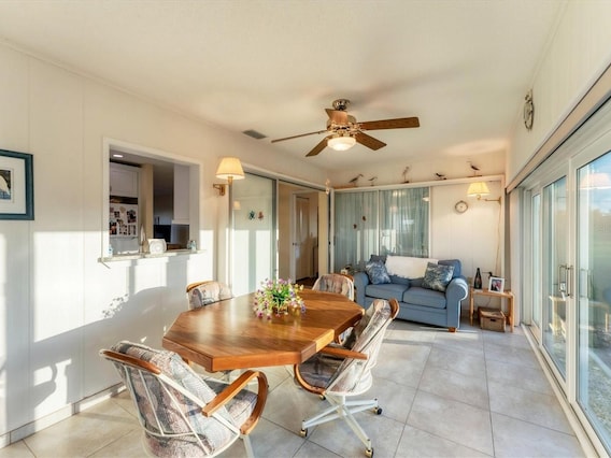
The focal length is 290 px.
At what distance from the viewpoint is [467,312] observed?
4820 millimetres

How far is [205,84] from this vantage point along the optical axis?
2420 millimetres

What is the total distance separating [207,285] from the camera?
2.59 meters

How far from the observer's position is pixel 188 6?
1.58m

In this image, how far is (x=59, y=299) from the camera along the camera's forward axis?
6.83 feet

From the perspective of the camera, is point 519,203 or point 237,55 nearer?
point 237,55

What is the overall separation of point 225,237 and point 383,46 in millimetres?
2418

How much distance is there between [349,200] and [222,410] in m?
4.88

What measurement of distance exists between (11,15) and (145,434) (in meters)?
2.44

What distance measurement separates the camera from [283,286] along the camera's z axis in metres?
2.28

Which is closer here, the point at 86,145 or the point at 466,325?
the point at 86,145

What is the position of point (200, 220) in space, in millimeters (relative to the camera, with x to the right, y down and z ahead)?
(-1177, -89, 3155)

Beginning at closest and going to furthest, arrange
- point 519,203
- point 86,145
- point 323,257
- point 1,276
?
point 1,276, point 86,145, point 519,203, point 323,257

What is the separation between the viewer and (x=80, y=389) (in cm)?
220

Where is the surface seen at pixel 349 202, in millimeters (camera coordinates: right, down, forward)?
(870, -531, 5860)

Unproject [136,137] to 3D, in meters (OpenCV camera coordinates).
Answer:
(-1.56, -0.84, 2.56)

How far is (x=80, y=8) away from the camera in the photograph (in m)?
1.55

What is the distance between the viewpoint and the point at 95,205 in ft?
7.49

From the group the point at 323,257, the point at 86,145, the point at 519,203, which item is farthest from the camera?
the point at 323,257

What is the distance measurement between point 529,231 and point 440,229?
1256 mm

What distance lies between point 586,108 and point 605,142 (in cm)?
40

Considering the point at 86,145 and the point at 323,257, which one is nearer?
the point at 86,145

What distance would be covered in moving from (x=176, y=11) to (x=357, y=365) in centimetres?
234
